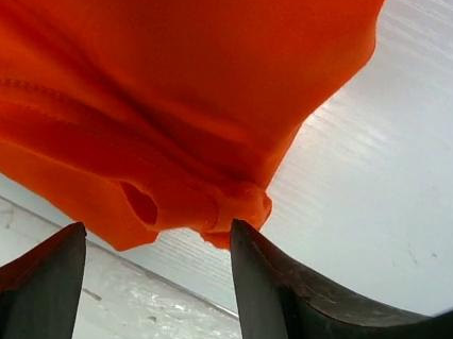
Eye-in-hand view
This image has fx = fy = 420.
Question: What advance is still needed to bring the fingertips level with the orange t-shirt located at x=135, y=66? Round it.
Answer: 0.04 m more.

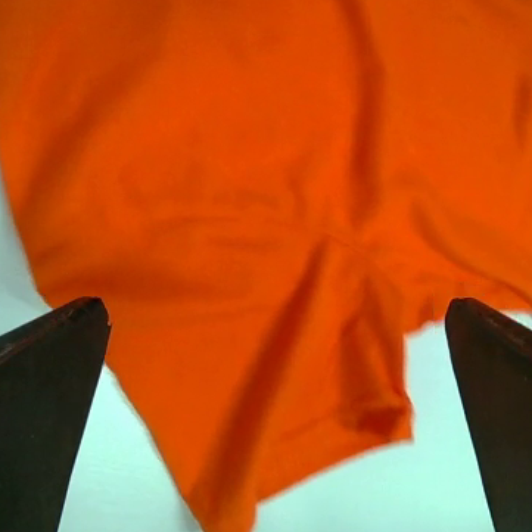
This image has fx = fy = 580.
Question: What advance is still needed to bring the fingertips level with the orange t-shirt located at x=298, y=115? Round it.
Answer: 0.13 m more.

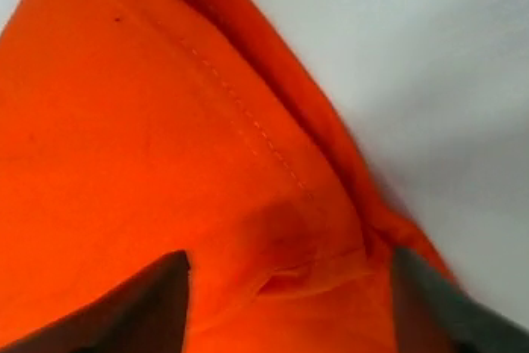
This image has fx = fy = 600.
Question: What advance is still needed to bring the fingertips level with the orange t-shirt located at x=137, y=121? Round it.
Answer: 0.06 m more.

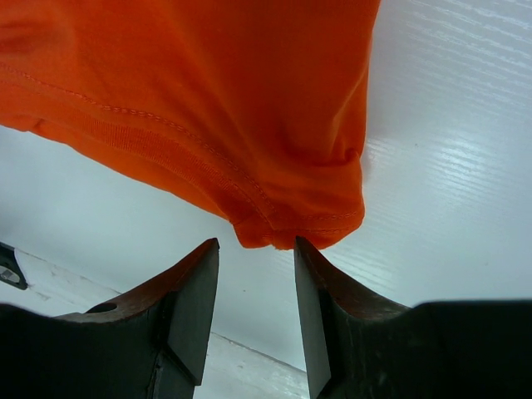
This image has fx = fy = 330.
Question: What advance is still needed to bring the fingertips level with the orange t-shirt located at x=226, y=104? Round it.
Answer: 0.04 m more.

